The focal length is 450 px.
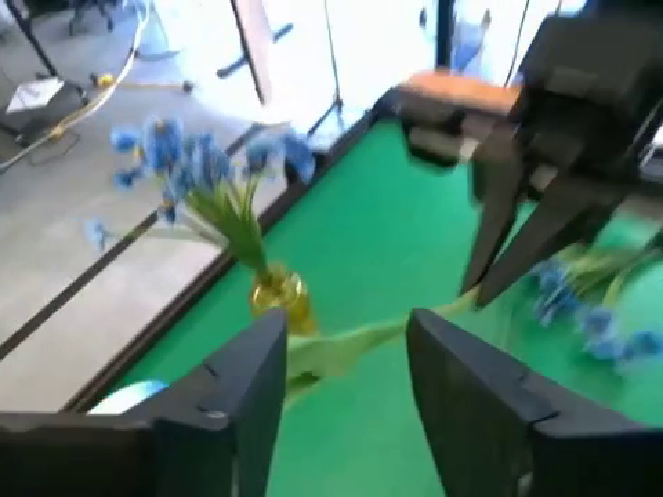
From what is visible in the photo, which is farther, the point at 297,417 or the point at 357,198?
the point at 357,198

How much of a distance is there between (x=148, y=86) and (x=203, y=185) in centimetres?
288.6

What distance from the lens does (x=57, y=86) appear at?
2.658 m

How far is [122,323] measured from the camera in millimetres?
1515

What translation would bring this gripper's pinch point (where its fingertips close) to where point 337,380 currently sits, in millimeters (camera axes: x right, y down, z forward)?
(5, 124, 380)

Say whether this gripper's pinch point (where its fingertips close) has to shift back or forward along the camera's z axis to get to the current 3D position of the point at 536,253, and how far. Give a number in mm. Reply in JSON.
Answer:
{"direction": "forward", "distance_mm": 117}

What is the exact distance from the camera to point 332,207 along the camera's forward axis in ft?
2.221

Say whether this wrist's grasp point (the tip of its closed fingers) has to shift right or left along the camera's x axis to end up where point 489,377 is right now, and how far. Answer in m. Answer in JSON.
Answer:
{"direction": "right", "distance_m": 0.025}

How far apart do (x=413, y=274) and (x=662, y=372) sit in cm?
26.3

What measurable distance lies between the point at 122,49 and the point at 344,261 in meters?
3.361

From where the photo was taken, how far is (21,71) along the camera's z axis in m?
2.867

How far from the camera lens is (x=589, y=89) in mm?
194

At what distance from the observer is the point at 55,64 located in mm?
3131

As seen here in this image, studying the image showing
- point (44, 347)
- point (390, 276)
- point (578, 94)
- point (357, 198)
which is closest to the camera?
point (578, 94)

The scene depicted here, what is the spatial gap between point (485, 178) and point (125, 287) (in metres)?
1.645

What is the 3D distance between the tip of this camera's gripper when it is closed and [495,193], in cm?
16.3

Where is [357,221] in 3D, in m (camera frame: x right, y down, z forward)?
(0.035, -0.038, 0.650)

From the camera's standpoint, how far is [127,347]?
0.534 meters

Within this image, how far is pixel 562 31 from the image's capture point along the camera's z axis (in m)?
0.197

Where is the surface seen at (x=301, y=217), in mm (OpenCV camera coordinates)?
(-46, -46, 671)

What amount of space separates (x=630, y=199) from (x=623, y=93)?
5.8cm

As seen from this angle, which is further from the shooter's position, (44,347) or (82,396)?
(44,347)

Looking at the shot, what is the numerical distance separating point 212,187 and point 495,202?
198 mm

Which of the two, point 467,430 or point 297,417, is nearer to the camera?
point 467,430

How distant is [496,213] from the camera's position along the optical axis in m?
0.238

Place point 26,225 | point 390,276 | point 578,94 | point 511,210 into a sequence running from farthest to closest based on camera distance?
point 26,225, point 390,276, point 511,210, point 578,94

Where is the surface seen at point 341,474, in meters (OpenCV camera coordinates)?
(0.009, 0.216, 0.426)
